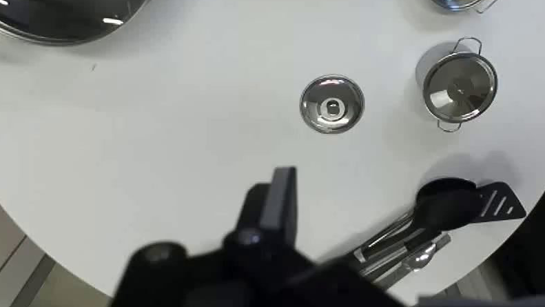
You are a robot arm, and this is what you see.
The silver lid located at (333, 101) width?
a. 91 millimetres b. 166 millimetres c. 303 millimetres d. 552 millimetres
a. 91 millimetres
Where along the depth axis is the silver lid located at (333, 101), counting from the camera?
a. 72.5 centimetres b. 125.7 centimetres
a. 72.5 centimetres
